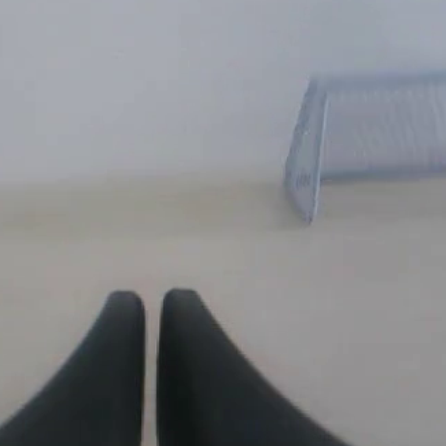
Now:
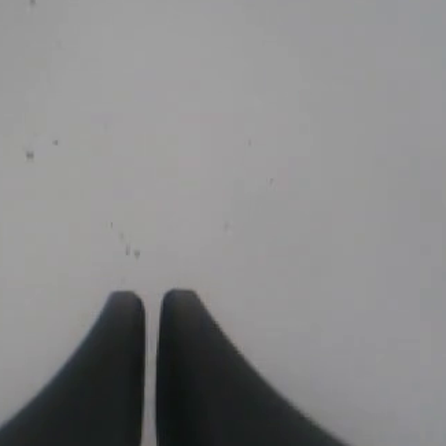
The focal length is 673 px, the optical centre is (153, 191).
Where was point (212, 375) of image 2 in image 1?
on the gripper
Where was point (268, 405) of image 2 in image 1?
on the gripper
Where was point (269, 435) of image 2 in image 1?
on the gripper
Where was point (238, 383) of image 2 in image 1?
on the gripper
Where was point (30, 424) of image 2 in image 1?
on the gripper
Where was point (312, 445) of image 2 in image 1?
on the gripper
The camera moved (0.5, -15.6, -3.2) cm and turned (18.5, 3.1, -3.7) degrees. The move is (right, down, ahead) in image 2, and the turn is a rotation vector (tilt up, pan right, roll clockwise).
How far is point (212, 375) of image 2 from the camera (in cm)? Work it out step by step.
In image 1: it moves with the camera, so can't triangulate
Depth ~ 8.5 cm
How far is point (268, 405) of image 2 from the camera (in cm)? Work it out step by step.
In image 1: it moves with the camera, so can't triangulate
Depth ~ 7.8 cm
